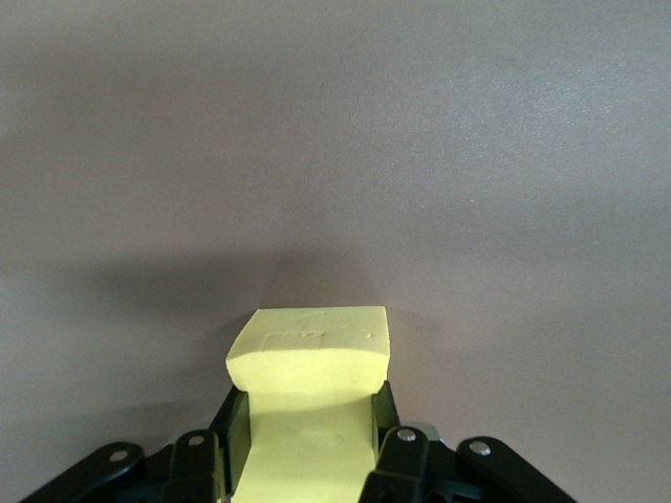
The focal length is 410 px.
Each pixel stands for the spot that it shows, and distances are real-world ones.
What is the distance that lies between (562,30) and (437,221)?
9.8 centimetres

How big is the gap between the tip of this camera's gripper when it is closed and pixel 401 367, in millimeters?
56

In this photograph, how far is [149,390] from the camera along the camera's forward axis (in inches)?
8.26

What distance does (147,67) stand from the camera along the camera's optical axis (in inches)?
7.37

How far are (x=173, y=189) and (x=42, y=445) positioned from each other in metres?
0.16

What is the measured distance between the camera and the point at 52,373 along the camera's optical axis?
0.21 meters

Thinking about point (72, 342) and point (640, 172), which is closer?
point (640, 172)

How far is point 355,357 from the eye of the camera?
0.14 metres

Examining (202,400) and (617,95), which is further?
(202,400)

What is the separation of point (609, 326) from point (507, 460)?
0.13 m

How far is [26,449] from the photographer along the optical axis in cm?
21.9

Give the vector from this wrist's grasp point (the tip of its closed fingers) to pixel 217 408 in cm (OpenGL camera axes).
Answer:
(-5.2, -2.1, -4.5)

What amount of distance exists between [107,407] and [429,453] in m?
0.18

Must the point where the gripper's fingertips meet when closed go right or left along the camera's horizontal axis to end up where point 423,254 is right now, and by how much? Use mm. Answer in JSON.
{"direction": "right", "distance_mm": 51}

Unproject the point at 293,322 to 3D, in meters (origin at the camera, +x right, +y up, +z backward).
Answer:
(-0.019, -0.029, -0.171)

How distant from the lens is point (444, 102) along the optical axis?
18.3 centimetres

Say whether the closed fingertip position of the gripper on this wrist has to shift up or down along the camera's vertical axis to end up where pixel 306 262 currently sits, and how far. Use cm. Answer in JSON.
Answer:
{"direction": "up", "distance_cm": 5.5}

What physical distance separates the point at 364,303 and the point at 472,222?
64mm

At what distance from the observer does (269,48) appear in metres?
0.18

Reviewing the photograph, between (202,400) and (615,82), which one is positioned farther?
(202,400)

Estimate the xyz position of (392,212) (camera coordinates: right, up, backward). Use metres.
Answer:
(0.026, 0.019, -0.190)

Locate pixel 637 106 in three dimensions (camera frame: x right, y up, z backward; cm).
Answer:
(13.3, 6.5, -17.9)

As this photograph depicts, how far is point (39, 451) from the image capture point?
0.22m

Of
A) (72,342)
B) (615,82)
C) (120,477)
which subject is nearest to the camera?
(120,477)

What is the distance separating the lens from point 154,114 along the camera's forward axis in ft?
0.62

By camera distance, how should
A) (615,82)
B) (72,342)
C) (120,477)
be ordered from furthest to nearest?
1. (72,342)
2. (615,82)
3. (120,477)

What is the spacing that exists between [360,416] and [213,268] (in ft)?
0.33
